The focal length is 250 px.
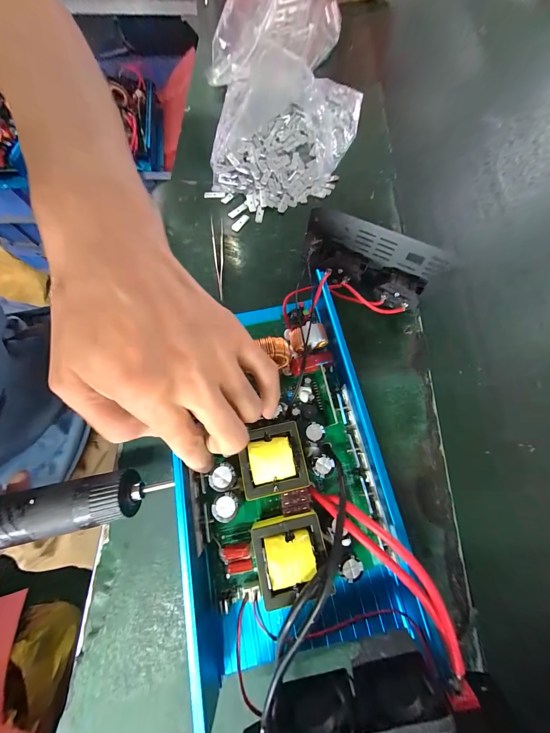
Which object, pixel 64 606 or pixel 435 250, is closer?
pixel 435 250

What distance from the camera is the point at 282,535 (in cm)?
16.1

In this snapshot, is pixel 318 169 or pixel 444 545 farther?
pixel 318 169

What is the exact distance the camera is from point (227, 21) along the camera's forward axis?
328mm

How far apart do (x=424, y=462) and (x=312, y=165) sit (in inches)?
14.18

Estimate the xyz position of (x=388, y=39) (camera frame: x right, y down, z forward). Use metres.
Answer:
(0.224, -0.644, 0.500)

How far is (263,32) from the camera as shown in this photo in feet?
1.038

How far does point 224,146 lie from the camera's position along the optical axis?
12.50 inches

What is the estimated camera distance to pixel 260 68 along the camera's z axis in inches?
12.72

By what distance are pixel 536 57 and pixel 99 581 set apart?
124.1 centimetres

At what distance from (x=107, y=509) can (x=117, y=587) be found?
0.069m

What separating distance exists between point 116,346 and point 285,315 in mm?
155

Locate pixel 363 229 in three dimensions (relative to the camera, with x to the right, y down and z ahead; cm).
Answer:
(8.0, -12.5, 23.1)

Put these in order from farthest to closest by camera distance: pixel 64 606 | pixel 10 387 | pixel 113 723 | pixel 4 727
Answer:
pixel 64 606, pixel 4 727, pixel 10 387, pixel 113 723

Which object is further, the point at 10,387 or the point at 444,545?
the point at 10,387

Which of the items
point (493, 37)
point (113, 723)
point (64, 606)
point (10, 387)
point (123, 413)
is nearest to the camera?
point (123, 413)

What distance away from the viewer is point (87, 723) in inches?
6.59

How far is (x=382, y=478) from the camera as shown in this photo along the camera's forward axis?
0.532ft

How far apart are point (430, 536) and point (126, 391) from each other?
0.778ft

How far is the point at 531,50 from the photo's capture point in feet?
1.990

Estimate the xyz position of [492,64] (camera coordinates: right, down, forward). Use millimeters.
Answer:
(547, -757, 637)

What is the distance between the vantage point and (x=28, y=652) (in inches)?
24.36

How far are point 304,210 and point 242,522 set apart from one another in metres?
0.325
